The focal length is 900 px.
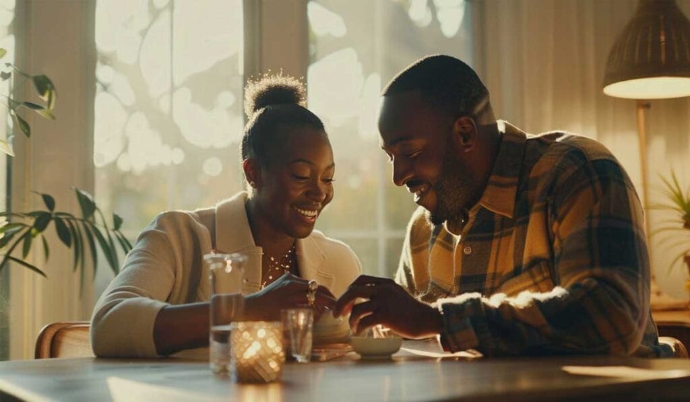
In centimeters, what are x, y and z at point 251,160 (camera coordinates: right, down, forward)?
(-27, -12, 259)

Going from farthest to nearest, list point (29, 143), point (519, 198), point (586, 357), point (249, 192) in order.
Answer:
point (29, 143) → point (249, 192) → point (519, 198) → point (586, 357)

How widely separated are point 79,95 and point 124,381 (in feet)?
7.48

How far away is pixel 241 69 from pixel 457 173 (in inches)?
77.1

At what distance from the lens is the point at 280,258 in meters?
2.54

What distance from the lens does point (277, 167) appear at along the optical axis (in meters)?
2.48

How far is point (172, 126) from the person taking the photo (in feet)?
12.1

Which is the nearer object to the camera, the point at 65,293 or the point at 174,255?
the point at 174,255

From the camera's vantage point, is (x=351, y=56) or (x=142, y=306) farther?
(x=351, y=56)

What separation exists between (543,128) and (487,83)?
0.35 meters

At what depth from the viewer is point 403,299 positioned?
5.55 ft

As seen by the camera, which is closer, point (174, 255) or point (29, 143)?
point (174, 255)

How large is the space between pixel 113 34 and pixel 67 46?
22 centimetres

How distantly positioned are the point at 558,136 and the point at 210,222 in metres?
0.94

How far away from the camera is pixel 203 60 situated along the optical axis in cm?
381

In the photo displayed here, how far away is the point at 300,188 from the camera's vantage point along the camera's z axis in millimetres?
2443

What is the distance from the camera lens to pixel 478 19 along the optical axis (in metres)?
4.48

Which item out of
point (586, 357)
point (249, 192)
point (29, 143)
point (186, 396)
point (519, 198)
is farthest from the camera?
point (29, 143)

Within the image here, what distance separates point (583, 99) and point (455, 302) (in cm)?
309

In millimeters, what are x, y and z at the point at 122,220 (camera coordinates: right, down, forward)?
(-845, 74, 3432)

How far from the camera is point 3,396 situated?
1406 mm

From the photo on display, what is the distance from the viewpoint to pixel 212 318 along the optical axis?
1.46m

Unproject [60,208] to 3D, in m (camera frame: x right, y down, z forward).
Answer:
(-1.07, 0.03, 3.40)
